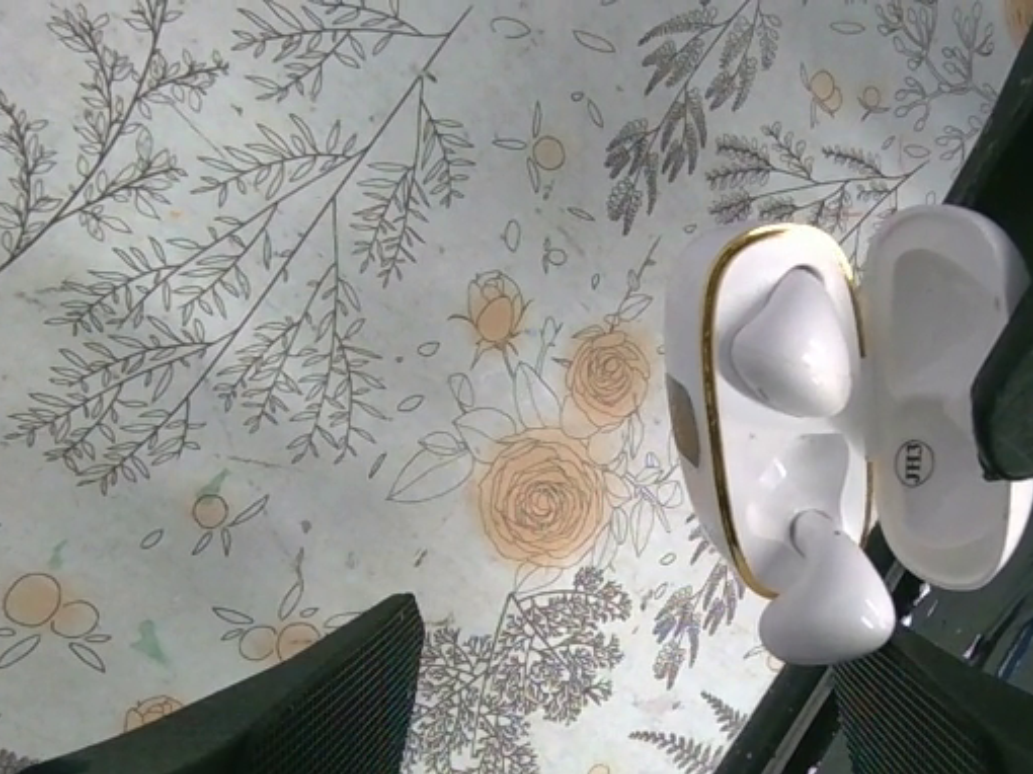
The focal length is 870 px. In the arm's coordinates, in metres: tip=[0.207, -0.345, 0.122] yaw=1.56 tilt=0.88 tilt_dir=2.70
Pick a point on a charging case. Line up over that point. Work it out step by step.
Charging case: pixel (873, 465)
Where the gripper would land: (461, 526)
Offset right in the image ≈ 0.023 m
Offset up in the image ≈ 0.025 m
Image right, in the arm's axes = (cos(yaw), sin(yaw)) = (cos(1.56), sin(1.56)) = (0.011, 1.000)
Image up, in the arm's axes = (-sin(yaw), cos(yaw)) = (-1.000, 0.011)
Move = offset right * image right + offset up * image up = 0.023 * (0.011, 1.000) + 0.025 * (-1.000, 0.011) = (-0.025, 0.023) m
Goal = tip + move = (0.207, -0.345) + (-0.025, 0.023) = (0.182, -0.322) m
Length of the move = sqrt((-0.025)^2 + 0.023^2) = 0.034 m
Lined up before the move (within 0.02 m)? 0.034 >= 0.02, so no
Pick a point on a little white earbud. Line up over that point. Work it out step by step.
Little white earbud: pixel (790, 353)
Where the gripper would land: (461, 526)
Offset right in the image ≈ 0.001 m
Offset up in the image ≈ 0.041 m
Image right, in the arm's axes = (cos(yaw), sin(yaw)) = (cos(1.56), sin(1.56)) = (0.011, 1.000)
Image up, in the arm's axes = (-sin(yaw), cos(yaw)) = (-1.000, 0.011)
Move = offset right * image right + offset up * image up = 0.001 * (0.011, 1.000) + 0.041 * (-1.000, 0.011) = (-0.041, 0.001) m
Goal = tip + move = (0.207, -0.345) + (-0.041, 0.001) = (0.166, -0.344) m
Length of the move = sqrt((-0.041)^2 + 0.001^2) = 0.041 m
Lined up before the move (within 0.02 m)? 0.041 >= 0.02, so no
